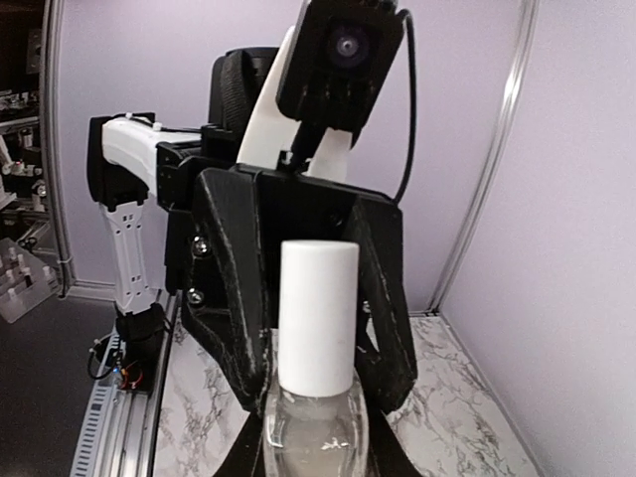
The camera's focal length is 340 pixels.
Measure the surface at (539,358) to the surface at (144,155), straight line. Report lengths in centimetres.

78.3 centimetres

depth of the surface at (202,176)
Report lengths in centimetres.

11.1 centimetres

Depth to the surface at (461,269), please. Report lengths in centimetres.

89.0 centimetres

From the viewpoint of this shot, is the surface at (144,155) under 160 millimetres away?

No

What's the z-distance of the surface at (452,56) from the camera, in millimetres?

654 millimetres

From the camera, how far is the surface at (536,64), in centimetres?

63.0 centimetres

